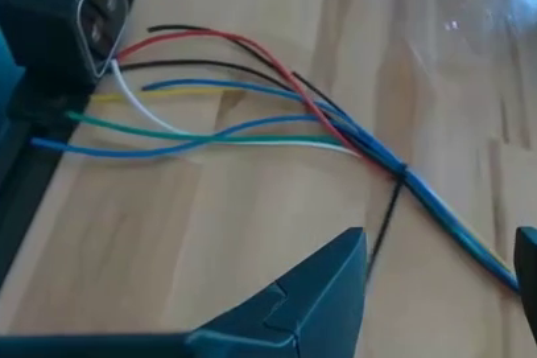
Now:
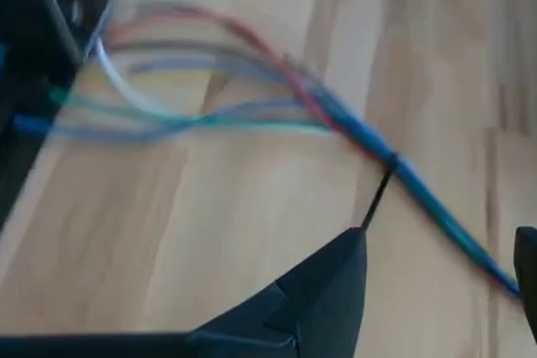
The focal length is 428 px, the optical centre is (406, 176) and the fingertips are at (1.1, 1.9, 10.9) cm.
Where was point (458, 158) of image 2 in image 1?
[464, 169]
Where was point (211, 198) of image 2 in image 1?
[226, 212]
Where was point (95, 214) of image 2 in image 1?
[112, 230]
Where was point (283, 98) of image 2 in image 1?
[293, 114]
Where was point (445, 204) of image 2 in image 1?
[454, 214]
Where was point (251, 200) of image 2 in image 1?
[265, 213]
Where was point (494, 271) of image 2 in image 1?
[505, 278]
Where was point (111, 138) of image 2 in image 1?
[126, 155]
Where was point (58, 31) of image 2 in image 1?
[78, 49]
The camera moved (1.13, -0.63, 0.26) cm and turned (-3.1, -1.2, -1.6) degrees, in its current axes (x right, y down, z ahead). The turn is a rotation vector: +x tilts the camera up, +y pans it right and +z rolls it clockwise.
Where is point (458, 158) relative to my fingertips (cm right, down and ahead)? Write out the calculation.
Match in image 1: (464, 169)
Lens distortion: small
Without the rotation = (464, 169) rotated by (3.1, 1.2, 1.6) degrees = (474, 147)
Parallax in x = 474 - 458 = 16 px
Pixels from centre = 474 - 406 = 68 px
Depth = (focal length · move right - pixels from centre · move ahead) / parallax = (428 · 1.13 - 68 · 0.26) / 16 = (483.64 - 17.68) / 16 = 465.96 / 16 = 29.1 cm
Right of the camera = (x - centre x) · depth / focal length = (458 - 406) · 29.1 / 428 = 3.5 cm
Down from the camera = (y - centre y) · depth / focal length = (158 - 176) · 29.1 / 428 = -1.2 cm
From the fingertips = (right, down, depth) - fingertips = (3.5, -1.2, 29.1) - (1.1, 1.9, 10.9) = (2.4, -3.1, 18.2) cm
If I closed now, would that point be between the fingertips? no
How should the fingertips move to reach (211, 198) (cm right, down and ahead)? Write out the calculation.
Match in image 1: (226, 212)
Lens distortion: small
Without the rotation = (226, 212) rotated by (3.1, 1.2, 1.6) degrees = (236, 184)
Parallax in x = 236 - 211 = 25 px
Pixels from centre = 236 - 406 = -170 px
Depth = (focal length · move right - pixels from centre · move ahead) / parallax = (428 · 1.13 - (-170) · 0.26) / 25 = (483.64 - (-44.2)) / 25 = 527.84 / 25 = 21.1 cm
Right of the camera = (x - centre x) · depth / focal length = (211 - 406) · 21.1 / 428 = -9.6 cm
Down from the camera = (y - centre y) · depth / focal length = (198 - 176) · 21.1 / 428 = 1.1 cm
From the fingertips = (right, down, depth) - fingertips = (-9.6, 1.1, 21.1) - (1.1, 1.9, 10.9) = (-10.7, -0.8, 10.2) cm
If I closed now, would that point be between the fingertips? no
